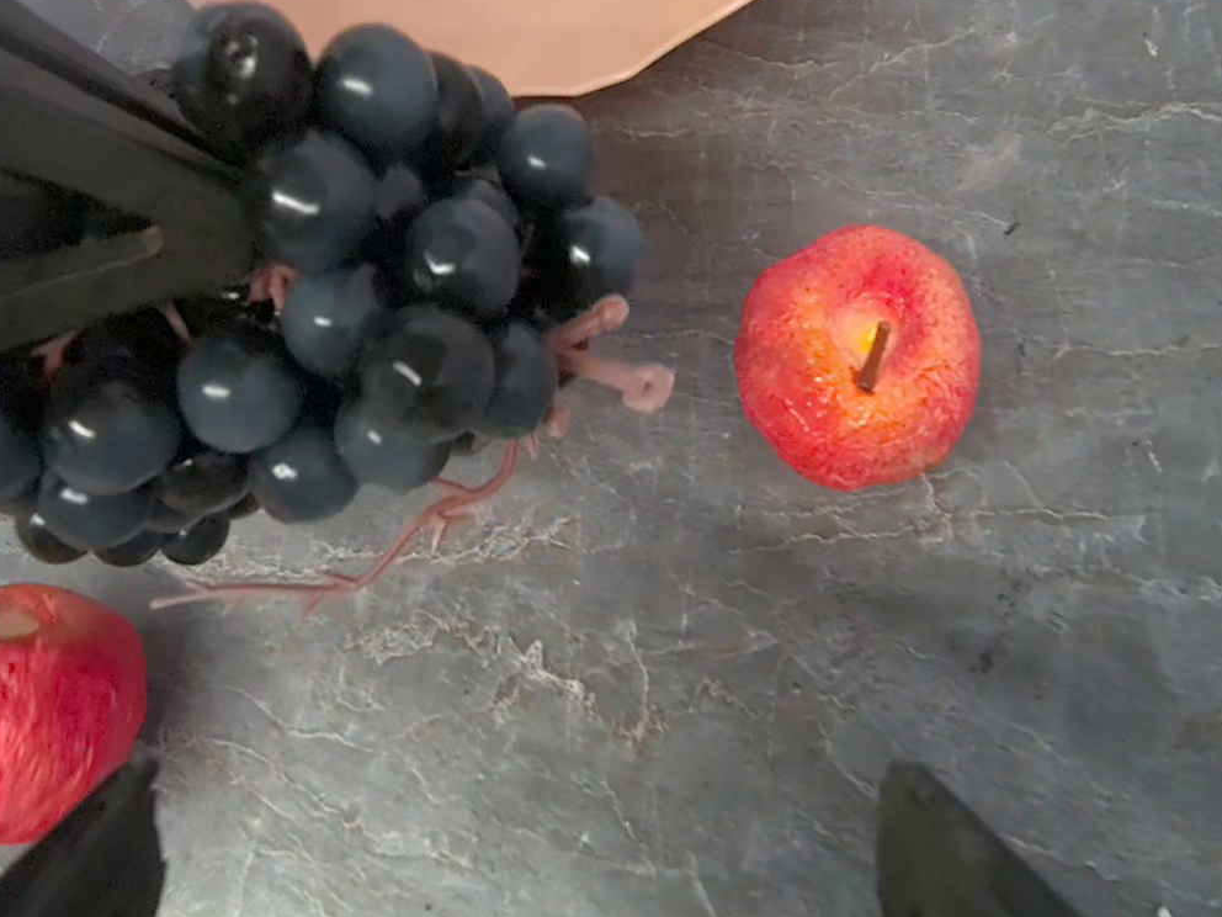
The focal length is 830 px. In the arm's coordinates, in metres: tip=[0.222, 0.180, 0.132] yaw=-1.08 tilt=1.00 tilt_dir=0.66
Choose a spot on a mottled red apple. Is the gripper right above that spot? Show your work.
Mottled red apple: at (859, 328)
Going straight down, the gripper lands at: (631, 821)
Error right in the picture ≈ 0.063 m
Error up in the picture ≈ 0.089 m
Picture right, in the arm's axes = (cos(yaw), sin(yaw)) = (cos(-1.08), sin(-1.08)) = (0.471, -0.882)
Picture up, in the arm's axes = (-sin(yaw), cos(yaw)) = (0.882, 0.471)
Move = error right · picture right + error up · picture up = 0.063 · (0.471, -0.882) + 0.089 · (0.882, 0.471) = (0.108, -0.014) m
New position = tip + move = (0.222, 0.180) + (0.108, -0.014) = (0.330, 0.166) m
Distance to move = √(0.108² + (-0.014)²) = 0.109 m
Lined up (within 0.02 m)? 0.109 ≥ 0.02, so no
